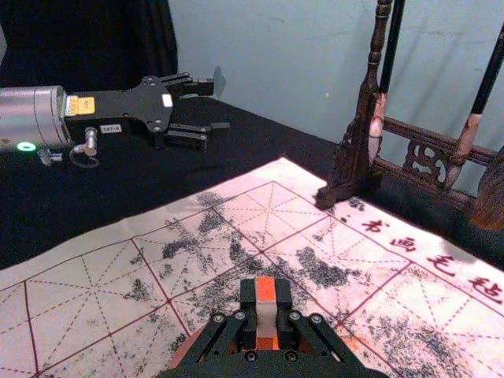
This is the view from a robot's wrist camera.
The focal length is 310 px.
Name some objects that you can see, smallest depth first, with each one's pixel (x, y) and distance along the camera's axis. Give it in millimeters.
calligraphy brush: [488, 209]; 228 mm
calligraphy brush: [463, 147]; 245 mm
white calligraphy felt mat: [117, 300]; 263 mm
calligraphy brush: [377, 122]; 305 mm

